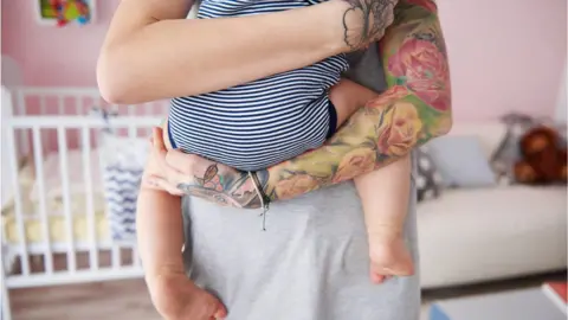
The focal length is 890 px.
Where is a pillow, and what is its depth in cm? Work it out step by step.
Location: (460, 161)
Endpoints: (431, 141), (494, 184)
Span in pixels = √((494 − 431)² + (184 − 141)²) = 76 px
Real span ≈ 28.0 cm
Distance = focal length × real span / span in pixels = 890 × 28.0 / 76 = 327.9 cm
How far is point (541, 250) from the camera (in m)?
3.000
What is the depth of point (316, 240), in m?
1.173
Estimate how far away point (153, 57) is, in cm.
101.9
